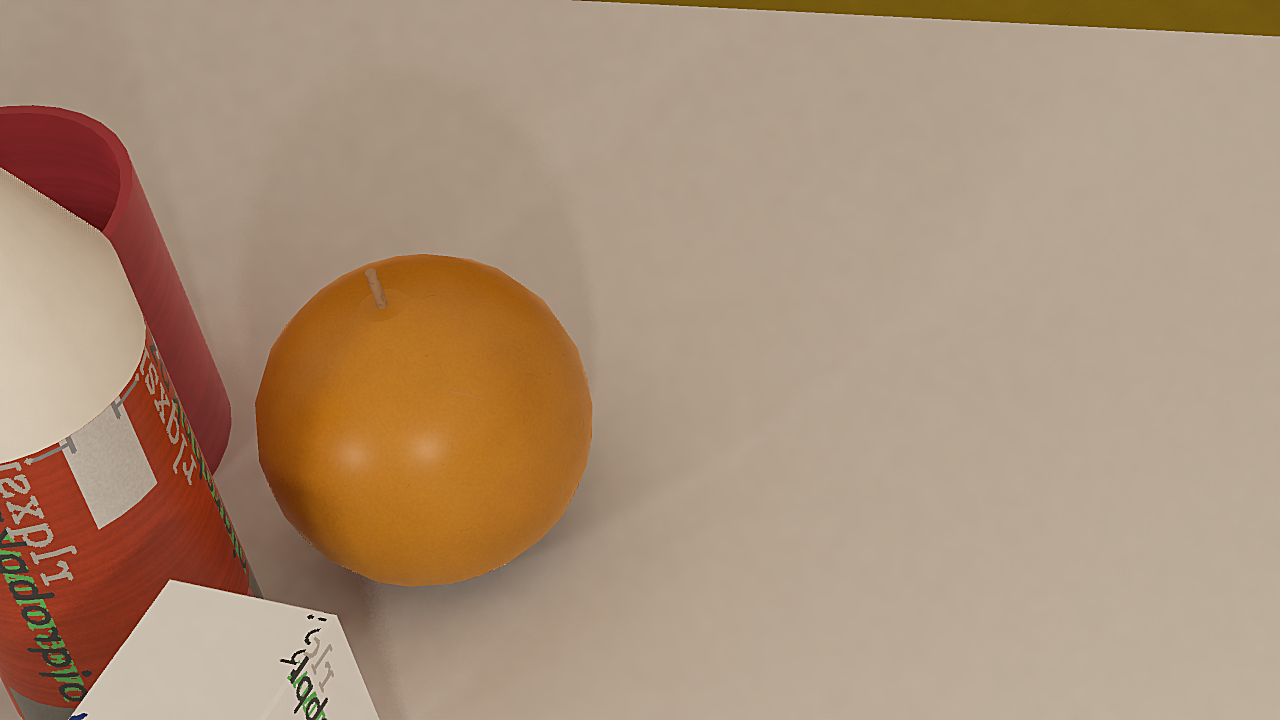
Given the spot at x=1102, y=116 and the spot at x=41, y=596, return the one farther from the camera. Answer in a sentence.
It would be the spot at x=1102, y=116.
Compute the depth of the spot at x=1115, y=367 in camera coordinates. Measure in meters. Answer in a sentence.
That's 0.848 metres.
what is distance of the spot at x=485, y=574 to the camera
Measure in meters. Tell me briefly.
Somewhere near 0.845 metres.
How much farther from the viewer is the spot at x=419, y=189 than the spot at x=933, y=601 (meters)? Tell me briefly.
Just about 0.156 metres.
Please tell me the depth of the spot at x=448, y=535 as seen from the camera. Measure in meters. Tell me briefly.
About 0.806 metres.
